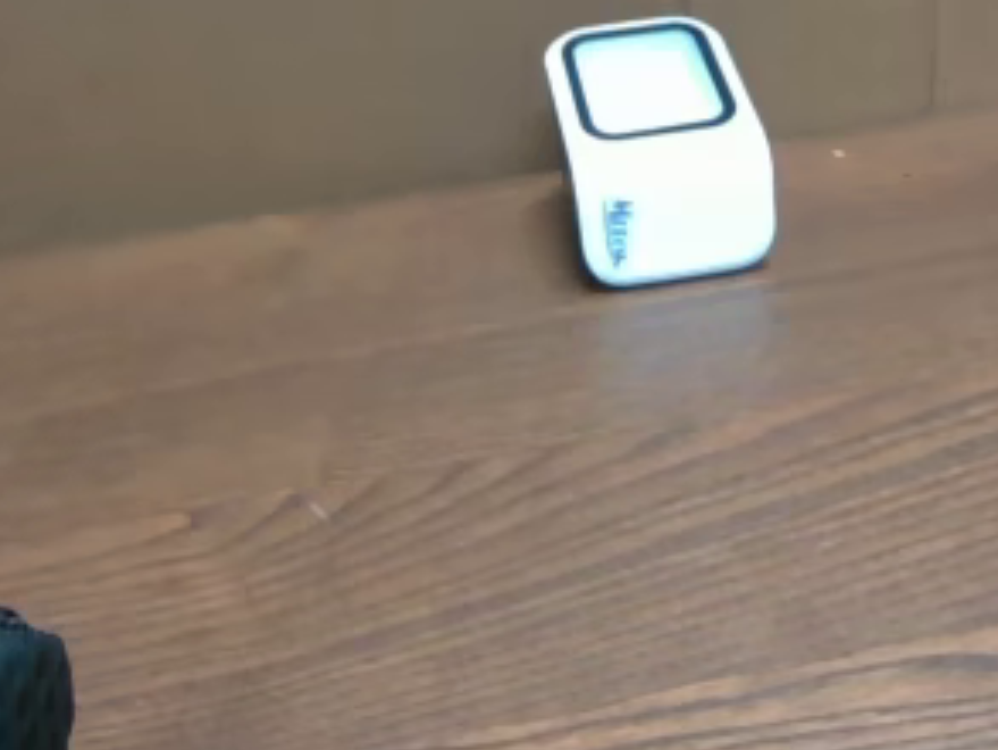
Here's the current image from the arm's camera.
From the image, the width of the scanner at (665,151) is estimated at 9.1 centimeters.
